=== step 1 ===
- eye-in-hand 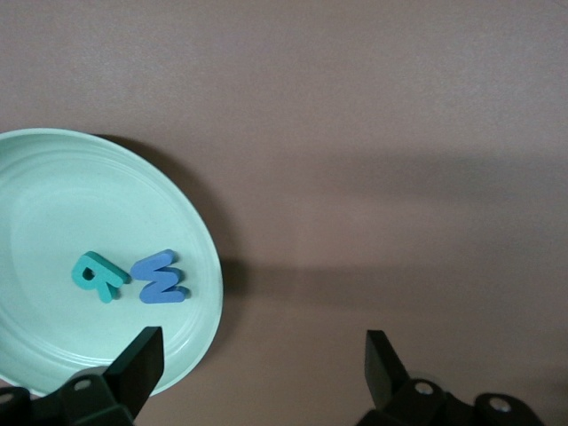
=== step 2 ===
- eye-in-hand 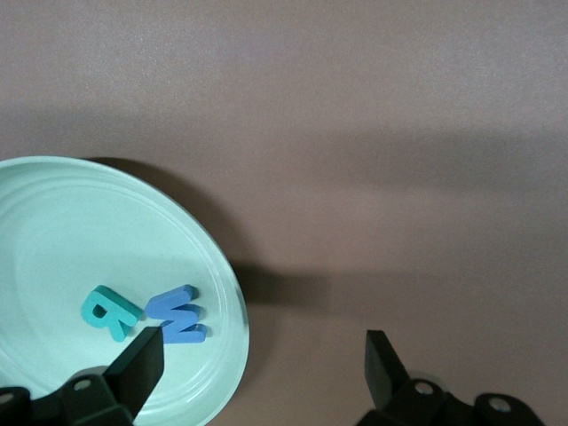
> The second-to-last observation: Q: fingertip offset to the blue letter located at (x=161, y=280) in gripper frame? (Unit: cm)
Left: 7.7 centimeters, then up: 1.2 centimeters, then forward: 7.5 centimeters.
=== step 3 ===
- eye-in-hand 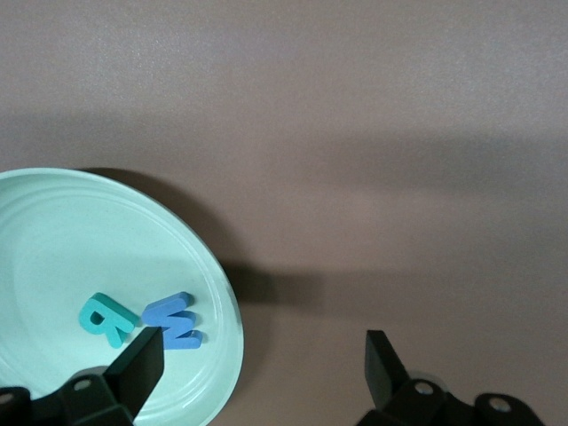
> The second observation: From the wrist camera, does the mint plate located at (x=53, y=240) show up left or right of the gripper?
Left.
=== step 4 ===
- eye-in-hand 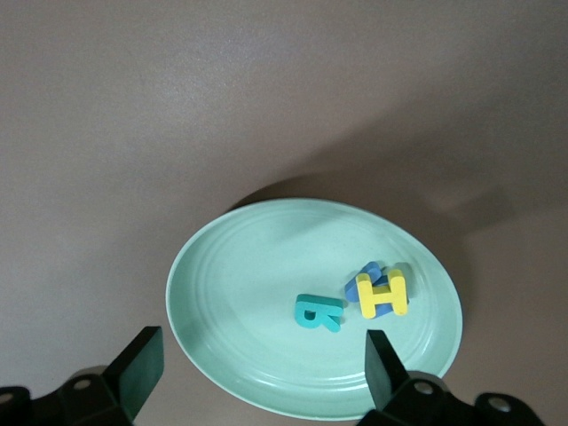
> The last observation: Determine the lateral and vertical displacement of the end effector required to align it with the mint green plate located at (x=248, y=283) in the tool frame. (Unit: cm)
Left: 1.8 centimeters, then up: 0.6 centimeters.
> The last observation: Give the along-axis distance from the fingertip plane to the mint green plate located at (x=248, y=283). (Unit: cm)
Approx. 8.9 centimeters.
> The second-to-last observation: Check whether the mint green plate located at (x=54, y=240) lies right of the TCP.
No.
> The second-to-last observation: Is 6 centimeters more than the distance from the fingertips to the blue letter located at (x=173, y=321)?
No.
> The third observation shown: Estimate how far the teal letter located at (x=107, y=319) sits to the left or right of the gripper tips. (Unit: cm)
Left: 10.4 centimeters.
